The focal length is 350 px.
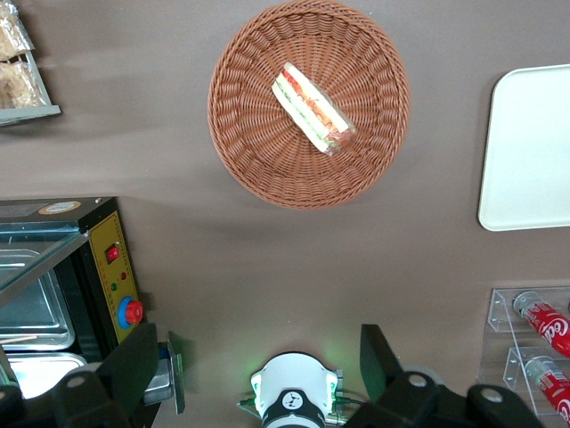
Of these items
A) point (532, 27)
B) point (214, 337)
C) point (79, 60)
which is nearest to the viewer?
point (532, 27)

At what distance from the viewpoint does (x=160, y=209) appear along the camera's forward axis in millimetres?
624

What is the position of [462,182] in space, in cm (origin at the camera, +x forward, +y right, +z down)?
(58.7, 29.9, -6.2)

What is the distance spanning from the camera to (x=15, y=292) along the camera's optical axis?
0.39 m

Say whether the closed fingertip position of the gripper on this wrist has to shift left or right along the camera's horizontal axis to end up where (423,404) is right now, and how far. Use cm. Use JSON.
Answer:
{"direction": "right", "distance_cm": 4.9}

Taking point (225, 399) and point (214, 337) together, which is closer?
point (214, 337)

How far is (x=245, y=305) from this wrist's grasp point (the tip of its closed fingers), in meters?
0.55

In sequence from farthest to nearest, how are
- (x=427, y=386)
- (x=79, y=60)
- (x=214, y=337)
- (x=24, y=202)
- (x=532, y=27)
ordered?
(x=214, y=337), (x=24, y=202), (x=79, y=60), (x=532, y=27), (x=427, y=386)

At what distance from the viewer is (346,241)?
2.082 feet

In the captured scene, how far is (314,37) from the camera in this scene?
0.50 meters

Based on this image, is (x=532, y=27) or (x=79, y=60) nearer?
(x=532, y=27)

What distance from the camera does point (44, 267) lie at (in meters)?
0.45

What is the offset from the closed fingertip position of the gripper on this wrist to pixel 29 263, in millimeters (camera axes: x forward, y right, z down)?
(272, -315, 4)

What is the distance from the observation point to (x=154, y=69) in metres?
0.54

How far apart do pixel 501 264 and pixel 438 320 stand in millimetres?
162

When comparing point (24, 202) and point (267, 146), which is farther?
point (24, 202)

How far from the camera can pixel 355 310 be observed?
69.0 cm

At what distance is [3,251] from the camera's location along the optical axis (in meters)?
0.51

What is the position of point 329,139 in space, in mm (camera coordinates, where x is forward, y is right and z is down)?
(441, 54, -101)

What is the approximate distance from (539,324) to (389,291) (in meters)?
0.26

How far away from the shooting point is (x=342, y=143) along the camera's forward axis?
0.45 meters

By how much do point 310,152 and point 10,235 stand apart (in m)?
0.48

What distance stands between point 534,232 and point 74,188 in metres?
0.83

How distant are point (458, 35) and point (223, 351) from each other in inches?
28.28

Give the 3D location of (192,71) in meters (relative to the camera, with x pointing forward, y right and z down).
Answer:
(0.538, -0.148, -0.229)

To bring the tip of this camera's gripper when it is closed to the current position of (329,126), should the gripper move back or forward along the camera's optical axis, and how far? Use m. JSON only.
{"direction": "forward", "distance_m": 0.278}

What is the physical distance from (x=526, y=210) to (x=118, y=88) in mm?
718
